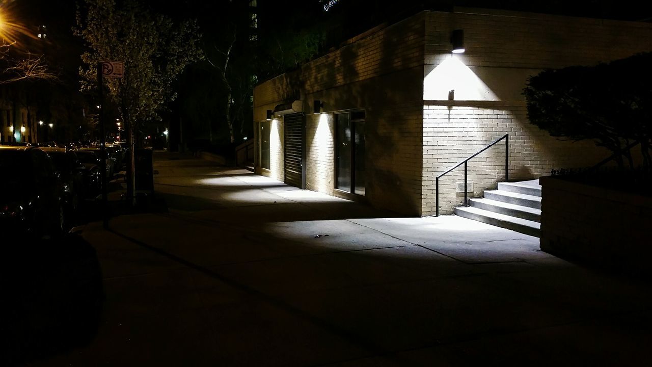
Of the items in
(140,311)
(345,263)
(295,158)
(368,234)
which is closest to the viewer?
(140,311)

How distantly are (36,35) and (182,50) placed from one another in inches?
430

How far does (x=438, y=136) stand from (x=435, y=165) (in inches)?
24.7

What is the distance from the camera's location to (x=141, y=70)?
14.2 meters

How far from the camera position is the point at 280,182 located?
2173 centimetres

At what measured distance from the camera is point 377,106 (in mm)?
13500

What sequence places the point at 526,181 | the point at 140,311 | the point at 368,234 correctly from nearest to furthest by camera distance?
the point at 140,311
the point at 368,234
the point at 526,181

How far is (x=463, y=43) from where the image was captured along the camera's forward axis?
1134 cm

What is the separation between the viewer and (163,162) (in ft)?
121

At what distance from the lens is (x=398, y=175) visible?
12633 millimetres

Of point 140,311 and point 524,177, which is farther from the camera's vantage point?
point 524,177

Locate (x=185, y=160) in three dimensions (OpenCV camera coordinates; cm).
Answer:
(-1070, -177, 4062)

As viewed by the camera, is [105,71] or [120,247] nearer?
[120,247]

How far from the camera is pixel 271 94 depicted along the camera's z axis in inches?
926

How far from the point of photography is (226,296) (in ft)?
20.9

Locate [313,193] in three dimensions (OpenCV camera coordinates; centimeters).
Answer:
(-43, 33, 1748)

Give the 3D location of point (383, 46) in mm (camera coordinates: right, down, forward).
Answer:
(1408, -3360, 13094)

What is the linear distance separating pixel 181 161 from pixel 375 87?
27426 millimetres

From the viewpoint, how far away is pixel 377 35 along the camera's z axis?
13.4 meters

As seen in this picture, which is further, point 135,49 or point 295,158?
point 295,158

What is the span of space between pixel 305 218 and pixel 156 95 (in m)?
6.67

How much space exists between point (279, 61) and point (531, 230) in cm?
2742

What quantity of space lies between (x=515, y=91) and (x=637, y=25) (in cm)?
369
